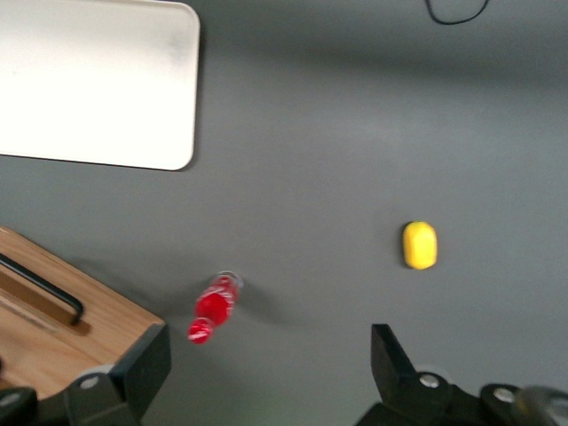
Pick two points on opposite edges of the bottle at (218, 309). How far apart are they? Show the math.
Real span ≈ 5.4 cm
Edge pixels: (197, 299), (230, 315)
Apparent span = sqrt((230 - 197)^2 + (315 - 299)^2) = 37 px
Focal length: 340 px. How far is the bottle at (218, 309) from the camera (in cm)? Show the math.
Depth = focal length * real span / apparent span = 340 * 5.4 / 37 = 49.6 cm
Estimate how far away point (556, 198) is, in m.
0.591
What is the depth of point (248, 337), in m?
0.634
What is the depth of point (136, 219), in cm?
60.3
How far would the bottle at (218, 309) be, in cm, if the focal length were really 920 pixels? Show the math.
Depth = focal length * real span / apparent span = 920 * 5.4 / 37 = 134.3 cm
